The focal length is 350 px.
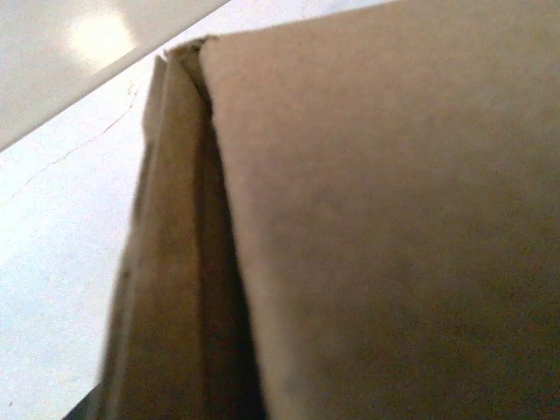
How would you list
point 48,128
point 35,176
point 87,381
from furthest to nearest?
point 48,128
point 35,176
point 87,381

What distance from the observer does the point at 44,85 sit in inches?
13.25

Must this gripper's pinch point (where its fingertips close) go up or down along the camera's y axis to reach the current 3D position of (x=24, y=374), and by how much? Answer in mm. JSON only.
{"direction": "down", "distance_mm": 54}

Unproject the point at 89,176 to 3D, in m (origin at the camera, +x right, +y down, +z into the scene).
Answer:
(-0.151, -0.026, 0.271)

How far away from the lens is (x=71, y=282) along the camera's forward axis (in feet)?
0.704

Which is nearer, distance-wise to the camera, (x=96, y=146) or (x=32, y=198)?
(x=32, y=198)

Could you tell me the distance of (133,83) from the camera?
1.116ft

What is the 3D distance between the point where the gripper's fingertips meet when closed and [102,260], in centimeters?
17.2

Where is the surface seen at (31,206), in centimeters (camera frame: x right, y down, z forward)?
(-19.0, -0.2, 26.0)

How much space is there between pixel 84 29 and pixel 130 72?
5.8 cm

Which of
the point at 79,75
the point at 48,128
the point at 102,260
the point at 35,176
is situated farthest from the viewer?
the point at 79,75

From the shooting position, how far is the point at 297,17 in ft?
1.208

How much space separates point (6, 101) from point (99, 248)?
209 millimetres

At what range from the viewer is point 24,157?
299mm

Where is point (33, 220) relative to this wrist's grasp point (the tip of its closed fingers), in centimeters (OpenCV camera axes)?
(-18.4, -2.7, 15.8)

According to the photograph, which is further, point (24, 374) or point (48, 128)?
point (48, 128)

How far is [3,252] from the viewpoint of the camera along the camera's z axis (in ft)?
0.780

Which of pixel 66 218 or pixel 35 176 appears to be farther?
pixel 35 176

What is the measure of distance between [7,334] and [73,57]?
0.901 feet

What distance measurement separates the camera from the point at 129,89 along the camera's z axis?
1.098 ft

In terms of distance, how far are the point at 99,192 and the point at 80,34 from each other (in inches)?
7.63

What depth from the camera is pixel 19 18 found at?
30.1 cm

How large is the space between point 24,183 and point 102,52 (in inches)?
6.70

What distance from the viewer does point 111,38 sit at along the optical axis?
364 millimetres

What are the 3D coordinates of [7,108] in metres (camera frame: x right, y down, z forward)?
(-0.259, -0.095, 0.323)

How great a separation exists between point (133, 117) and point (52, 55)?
11.5 cm
